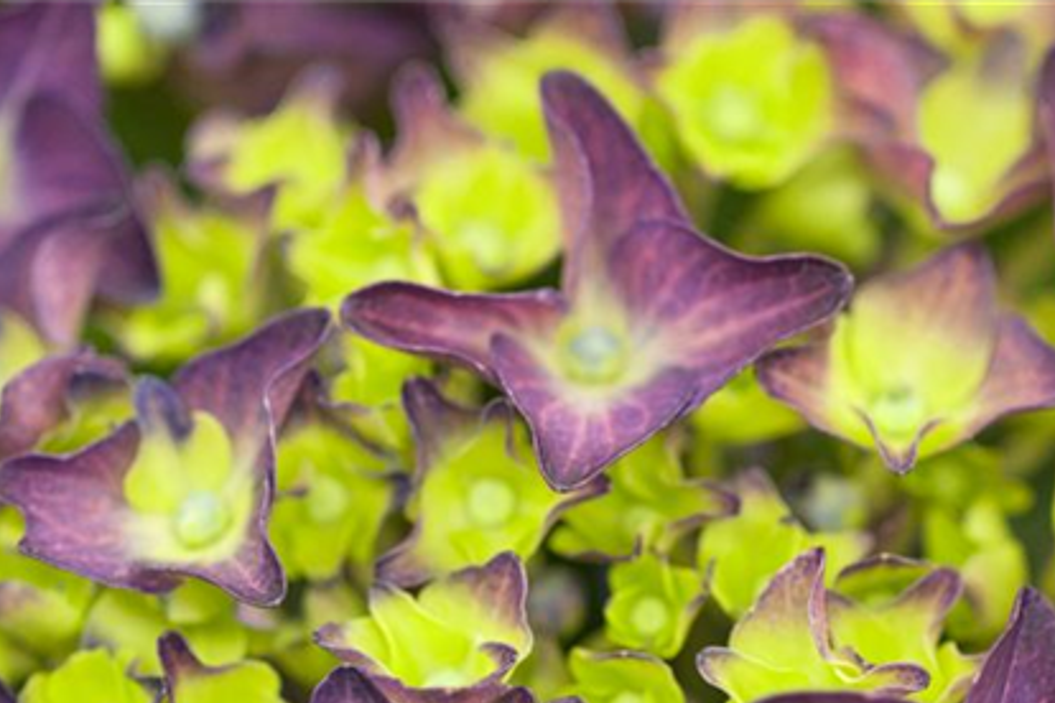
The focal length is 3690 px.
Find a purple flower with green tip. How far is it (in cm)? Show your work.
Location: (610, 304)
Opposite edges: (355, 329), (834, 263)
Size in pixels = √((834 - 355)² + (329 - 263)²) = 484 px
Actual size ≈ 3.5 cm
Distance from the camera = focal length · actual size / size in pixels = 3690 · 3.5 / 484 = 26.7 cm
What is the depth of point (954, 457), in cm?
27.3
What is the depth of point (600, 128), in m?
0.268
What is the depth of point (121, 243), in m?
0.291
